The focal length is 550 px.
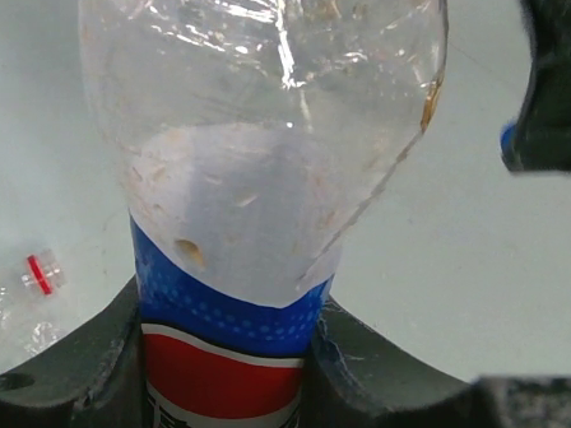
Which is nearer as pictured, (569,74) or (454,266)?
(569,74)

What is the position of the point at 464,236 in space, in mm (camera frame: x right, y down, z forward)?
(124, 15, 394)

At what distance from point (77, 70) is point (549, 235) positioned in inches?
15.32

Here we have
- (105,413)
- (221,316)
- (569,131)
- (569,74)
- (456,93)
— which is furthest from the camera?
(456,93)

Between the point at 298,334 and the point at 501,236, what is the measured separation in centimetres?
33.3

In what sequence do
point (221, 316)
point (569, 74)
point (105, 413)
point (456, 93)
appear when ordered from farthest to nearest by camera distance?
point (456, 93) > point (569, 74) > point (221, 316) > point (105, 413)

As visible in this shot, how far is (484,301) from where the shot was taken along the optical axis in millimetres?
379

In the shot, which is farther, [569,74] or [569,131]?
[569,131]

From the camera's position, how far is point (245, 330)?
0.09 meters

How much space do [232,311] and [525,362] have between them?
0.33 metres

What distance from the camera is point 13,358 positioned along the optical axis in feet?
1.15

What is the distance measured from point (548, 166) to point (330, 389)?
0.778 feet

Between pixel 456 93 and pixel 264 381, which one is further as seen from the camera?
pixel 456 93

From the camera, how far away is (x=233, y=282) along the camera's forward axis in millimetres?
81

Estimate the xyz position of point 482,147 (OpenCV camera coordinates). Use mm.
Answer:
(144, -49, 416)

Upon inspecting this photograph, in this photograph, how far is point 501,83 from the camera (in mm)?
433

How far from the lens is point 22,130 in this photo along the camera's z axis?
1.427 ft

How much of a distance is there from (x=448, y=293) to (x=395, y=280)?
1.38 inches

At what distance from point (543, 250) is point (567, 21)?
0.23m

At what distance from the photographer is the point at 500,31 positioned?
44.9 cm

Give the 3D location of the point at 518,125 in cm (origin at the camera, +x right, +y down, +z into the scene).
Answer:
(10.8, -4.2, 26.6)

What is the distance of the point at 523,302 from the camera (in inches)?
14.89

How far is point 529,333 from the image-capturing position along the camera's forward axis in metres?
0.37
